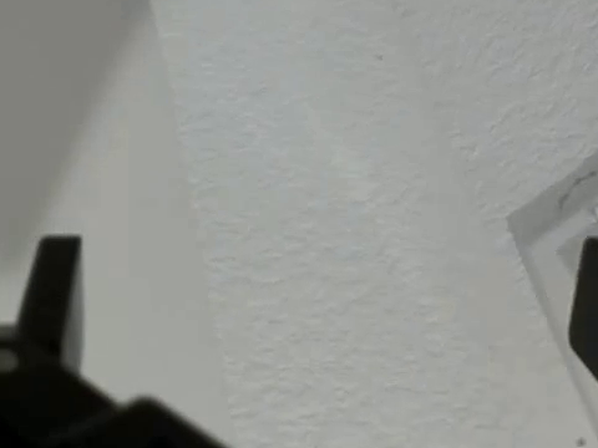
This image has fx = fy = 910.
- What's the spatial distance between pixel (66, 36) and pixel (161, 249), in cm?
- 9.0 centimetres
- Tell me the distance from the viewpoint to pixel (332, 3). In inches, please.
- 17.2 inches
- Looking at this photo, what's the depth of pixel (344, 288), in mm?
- 342 millimetres
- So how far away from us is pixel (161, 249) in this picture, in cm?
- 29.7 centimetres
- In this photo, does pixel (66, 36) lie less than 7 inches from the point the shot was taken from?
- No
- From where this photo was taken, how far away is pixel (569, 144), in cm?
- 35.6 centimetres
